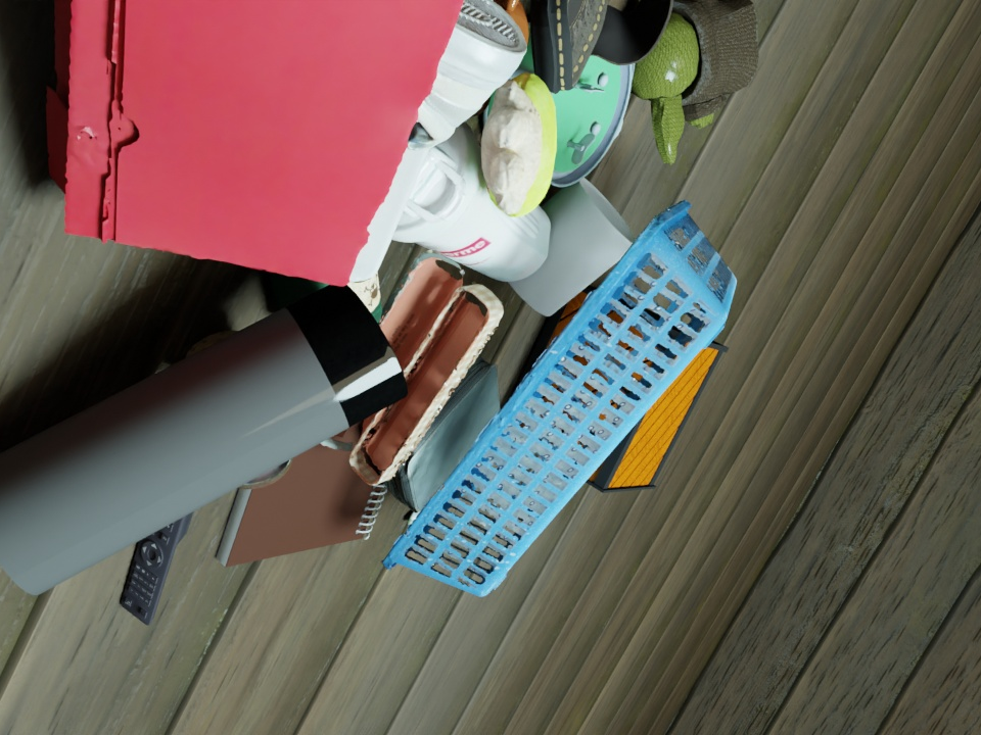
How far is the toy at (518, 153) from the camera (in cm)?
59.2
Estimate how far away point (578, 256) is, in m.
0.786
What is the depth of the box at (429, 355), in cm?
68.9
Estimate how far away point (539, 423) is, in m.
0.767
